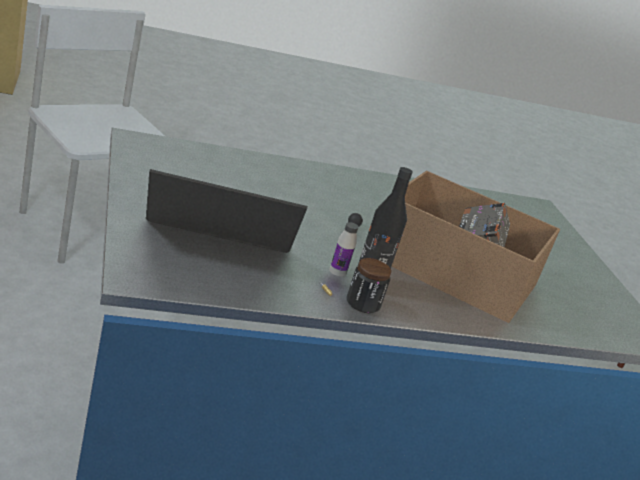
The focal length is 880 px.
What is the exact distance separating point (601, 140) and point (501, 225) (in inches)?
188.89

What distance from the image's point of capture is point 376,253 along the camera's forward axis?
2.01 m

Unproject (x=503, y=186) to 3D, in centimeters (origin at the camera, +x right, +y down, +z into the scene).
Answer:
(108.3, -31.6, 521.9)

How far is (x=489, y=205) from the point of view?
7.310 feet

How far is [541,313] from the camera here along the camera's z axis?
7.158 ft

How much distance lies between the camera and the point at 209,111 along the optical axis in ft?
16.59

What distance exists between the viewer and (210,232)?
208.6cm

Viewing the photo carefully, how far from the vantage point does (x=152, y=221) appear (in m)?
2.08

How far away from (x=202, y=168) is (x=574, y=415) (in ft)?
3.96

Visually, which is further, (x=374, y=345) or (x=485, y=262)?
(x=485, y=262)

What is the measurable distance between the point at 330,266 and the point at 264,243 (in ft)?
0.54

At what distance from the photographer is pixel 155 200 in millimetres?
1990

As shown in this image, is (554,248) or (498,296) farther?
(554,248)

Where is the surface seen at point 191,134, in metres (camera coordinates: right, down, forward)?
(-0.683, -0.561, 4.698)

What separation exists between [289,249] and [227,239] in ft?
0.49

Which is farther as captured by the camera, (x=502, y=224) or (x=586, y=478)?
(x=502, y=224)

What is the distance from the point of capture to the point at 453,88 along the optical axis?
680.1 cm
